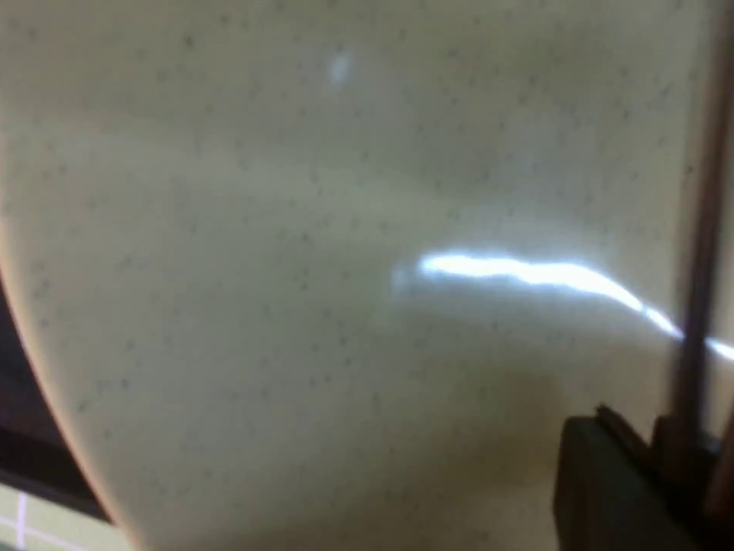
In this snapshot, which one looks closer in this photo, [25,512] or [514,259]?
[514,259]

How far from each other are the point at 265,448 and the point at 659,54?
99 mm

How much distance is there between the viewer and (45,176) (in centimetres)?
8.8

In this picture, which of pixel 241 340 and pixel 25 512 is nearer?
pixel 241 340

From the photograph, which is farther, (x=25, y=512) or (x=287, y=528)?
(x=25, y=512)

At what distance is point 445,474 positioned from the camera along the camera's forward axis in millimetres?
139

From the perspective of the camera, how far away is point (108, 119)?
9.0 centimetres

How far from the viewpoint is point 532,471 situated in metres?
0.145

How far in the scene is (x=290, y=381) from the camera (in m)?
0.128

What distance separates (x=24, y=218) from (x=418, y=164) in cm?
7.1

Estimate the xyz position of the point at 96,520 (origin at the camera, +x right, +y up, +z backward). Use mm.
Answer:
(-87, -79, -225)

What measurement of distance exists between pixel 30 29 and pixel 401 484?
9.9 centimetres

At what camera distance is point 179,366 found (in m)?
0.115

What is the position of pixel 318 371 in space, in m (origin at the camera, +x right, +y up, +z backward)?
(-0.009, -0.018, -0.132)

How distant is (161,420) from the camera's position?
0.115 m

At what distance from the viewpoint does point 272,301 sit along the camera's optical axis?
125 millimetres

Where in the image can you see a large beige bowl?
(251,229)

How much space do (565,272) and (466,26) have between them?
0.056 m
